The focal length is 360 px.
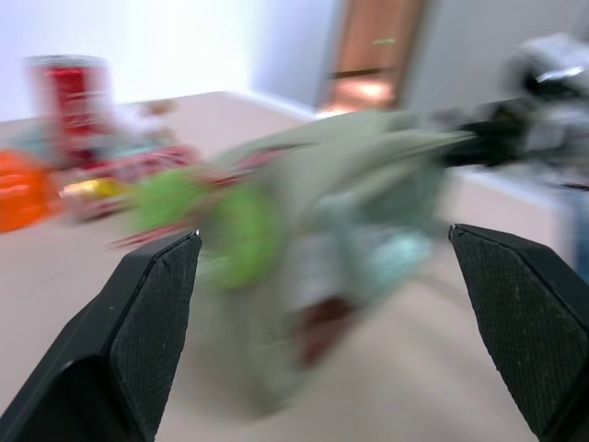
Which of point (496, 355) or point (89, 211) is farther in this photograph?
point (89, 211)

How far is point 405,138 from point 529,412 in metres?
0.198

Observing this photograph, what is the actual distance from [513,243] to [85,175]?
0.394 metres

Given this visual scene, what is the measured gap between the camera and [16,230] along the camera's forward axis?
14.22 inches

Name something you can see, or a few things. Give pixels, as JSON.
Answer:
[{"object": "keychain", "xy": [235, 230]}]

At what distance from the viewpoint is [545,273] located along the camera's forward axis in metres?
0.068

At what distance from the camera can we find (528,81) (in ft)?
1.023

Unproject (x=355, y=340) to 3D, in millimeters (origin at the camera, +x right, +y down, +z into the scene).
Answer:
(49, 100, 303)

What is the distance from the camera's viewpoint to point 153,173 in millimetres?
412

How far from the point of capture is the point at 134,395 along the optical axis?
6.3cm

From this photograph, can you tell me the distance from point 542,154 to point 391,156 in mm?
178

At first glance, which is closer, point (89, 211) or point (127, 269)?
point (127, 269)

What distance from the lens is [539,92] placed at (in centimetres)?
30.6

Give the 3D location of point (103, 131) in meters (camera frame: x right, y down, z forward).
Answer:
(-0.227, -0.105, 0.427)

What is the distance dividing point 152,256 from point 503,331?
0.077 metres

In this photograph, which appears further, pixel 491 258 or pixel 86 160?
pixel 86 160

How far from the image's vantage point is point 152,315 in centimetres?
7.0

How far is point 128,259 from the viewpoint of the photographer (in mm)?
77
